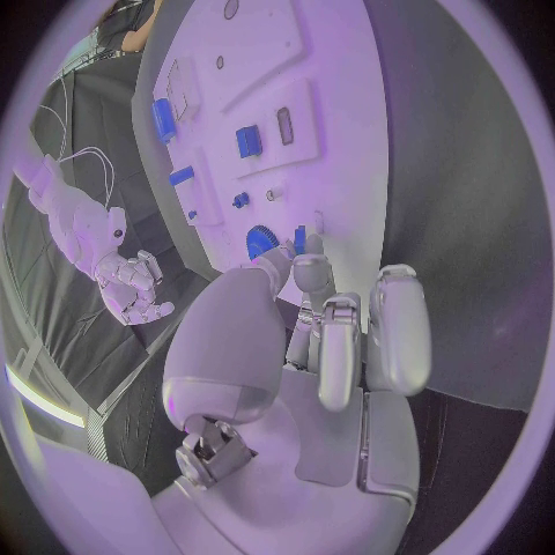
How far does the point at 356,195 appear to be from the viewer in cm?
11.1

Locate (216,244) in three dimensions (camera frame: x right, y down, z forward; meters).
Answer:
(-0.138, -0.060, 0.319)

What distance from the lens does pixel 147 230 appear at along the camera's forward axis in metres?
0.84

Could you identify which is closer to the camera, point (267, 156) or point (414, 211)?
point (414, 211)

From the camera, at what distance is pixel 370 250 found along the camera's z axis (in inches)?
4.97

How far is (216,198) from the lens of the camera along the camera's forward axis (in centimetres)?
22.6

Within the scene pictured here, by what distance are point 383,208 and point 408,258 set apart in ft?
0.14

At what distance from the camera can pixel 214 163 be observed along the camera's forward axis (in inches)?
7.42

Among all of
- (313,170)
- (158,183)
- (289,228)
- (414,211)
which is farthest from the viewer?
(158,183)

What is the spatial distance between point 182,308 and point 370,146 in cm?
164.6

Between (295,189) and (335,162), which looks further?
(295,189)

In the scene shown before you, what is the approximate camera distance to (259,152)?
13.1 cm

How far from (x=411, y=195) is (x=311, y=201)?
8.6cm

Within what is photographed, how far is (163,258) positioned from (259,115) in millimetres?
1297

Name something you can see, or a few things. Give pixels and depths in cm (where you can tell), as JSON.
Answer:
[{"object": "small blue peg", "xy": [301, 239]}, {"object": "gear", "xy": [261, 242], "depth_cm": 19.6}]

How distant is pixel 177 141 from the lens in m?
0.22

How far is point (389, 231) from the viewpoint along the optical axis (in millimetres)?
112

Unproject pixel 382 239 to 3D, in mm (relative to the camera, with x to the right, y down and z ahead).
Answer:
(85, -26, 115)
